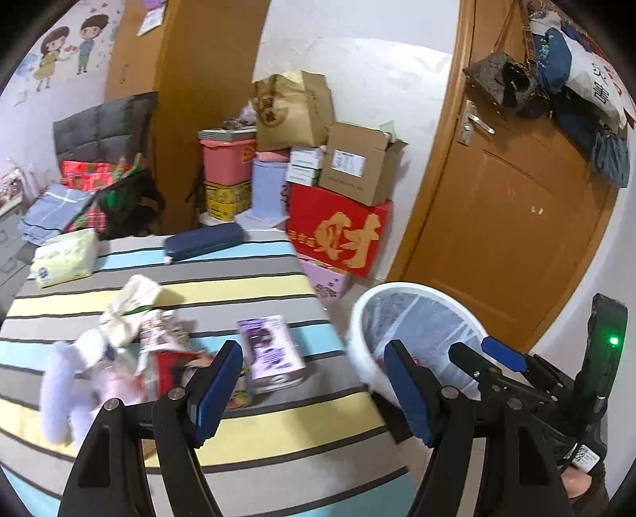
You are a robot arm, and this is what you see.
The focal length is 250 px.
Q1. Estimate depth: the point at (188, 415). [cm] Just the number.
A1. 6.4

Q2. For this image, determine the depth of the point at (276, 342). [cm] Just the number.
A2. 22.7

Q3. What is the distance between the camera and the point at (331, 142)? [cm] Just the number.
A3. 78.1

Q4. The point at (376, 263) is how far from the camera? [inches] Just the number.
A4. 43.7

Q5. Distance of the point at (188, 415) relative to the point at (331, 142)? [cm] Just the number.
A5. 90.2

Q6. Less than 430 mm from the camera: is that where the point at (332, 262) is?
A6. No.

